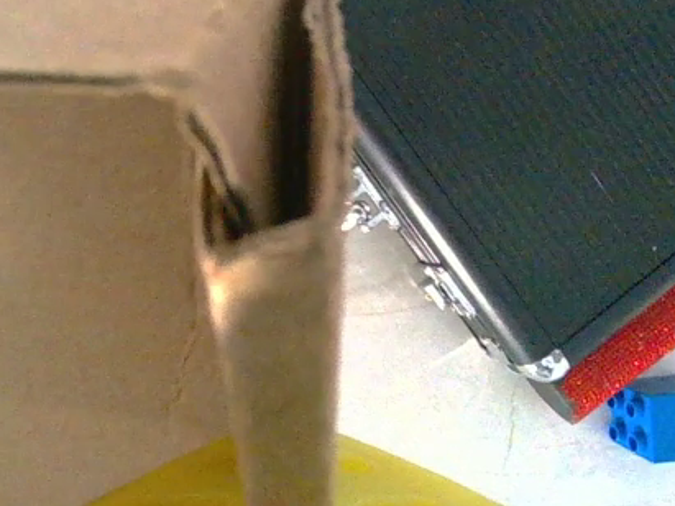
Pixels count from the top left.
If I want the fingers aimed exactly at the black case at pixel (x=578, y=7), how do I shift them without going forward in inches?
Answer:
Right 4.7 inches, up 1.4 inches
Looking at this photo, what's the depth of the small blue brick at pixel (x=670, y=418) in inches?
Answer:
11.7 inches
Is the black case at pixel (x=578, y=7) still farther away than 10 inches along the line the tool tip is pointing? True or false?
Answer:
False
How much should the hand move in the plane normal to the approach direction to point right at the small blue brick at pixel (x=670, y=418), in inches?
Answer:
Right 7.0 inches, down 5.5 inches
